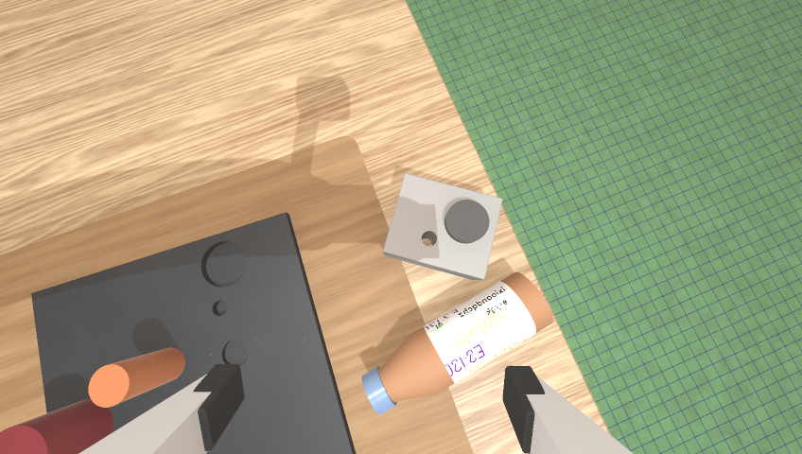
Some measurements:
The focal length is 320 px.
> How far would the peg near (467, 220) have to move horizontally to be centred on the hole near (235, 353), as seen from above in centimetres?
20.8
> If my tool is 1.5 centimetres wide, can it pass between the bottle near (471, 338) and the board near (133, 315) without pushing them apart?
yes
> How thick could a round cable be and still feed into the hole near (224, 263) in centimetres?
3.9
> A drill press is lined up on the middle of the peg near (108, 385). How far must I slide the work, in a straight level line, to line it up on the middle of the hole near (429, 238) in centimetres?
22.8
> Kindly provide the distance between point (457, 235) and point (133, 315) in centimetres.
27.0
